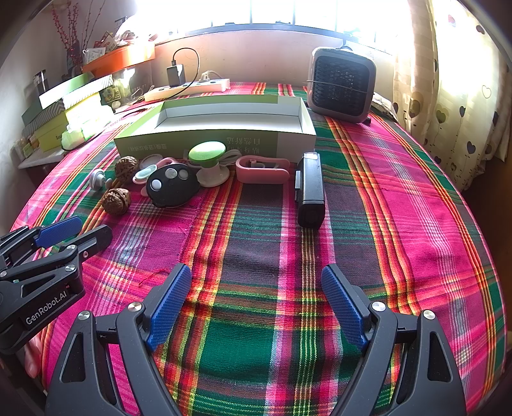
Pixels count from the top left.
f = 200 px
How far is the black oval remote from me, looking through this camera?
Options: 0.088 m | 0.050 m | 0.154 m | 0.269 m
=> 0.154 m
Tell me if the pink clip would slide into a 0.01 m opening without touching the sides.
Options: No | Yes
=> No
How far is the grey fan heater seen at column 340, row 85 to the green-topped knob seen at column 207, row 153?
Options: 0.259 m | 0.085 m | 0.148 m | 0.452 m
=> 0.259 m
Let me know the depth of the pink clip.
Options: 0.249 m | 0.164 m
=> 0.164 m
